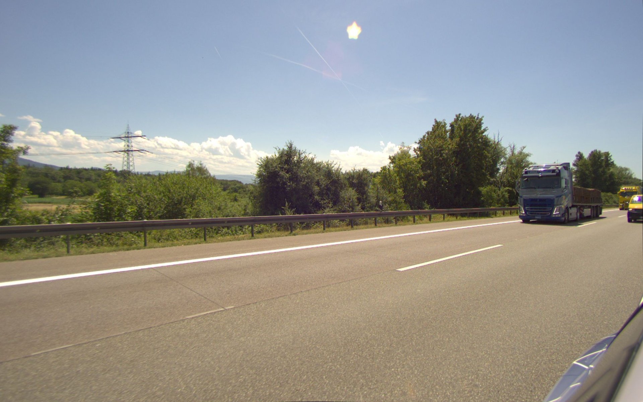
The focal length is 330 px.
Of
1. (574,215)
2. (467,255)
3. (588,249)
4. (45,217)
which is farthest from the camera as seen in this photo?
(574,215)

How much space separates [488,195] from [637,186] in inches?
1514

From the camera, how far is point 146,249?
378 inches

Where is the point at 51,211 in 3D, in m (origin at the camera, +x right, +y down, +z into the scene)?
(-10.52, 0.55, 13.16)

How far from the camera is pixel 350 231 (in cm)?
1454

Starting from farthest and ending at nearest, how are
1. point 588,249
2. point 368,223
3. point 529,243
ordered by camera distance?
point 368,223, point 529,243, point 588,249

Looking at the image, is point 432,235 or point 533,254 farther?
point 432,235

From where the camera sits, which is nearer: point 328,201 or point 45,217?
point 45,217

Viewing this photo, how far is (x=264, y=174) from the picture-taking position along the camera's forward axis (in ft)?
61.5

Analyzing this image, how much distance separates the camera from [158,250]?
9.43 m

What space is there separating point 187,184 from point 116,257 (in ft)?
59.6

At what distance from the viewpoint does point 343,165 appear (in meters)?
21.6

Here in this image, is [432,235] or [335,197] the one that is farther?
[335,197]

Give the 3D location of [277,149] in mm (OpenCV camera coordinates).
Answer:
(-2283, -2667, 19230)

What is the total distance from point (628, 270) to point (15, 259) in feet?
44.6

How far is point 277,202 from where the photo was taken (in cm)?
1883

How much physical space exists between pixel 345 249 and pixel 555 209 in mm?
17940

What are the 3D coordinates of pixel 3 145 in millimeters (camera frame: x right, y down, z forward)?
(-13609, -2141, 14439)

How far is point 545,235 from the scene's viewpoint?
1332 cm

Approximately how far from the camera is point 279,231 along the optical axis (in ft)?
49.1

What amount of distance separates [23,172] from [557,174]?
27.8 metres

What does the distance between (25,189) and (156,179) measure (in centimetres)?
1197

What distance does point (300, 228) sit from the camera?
1609 cm
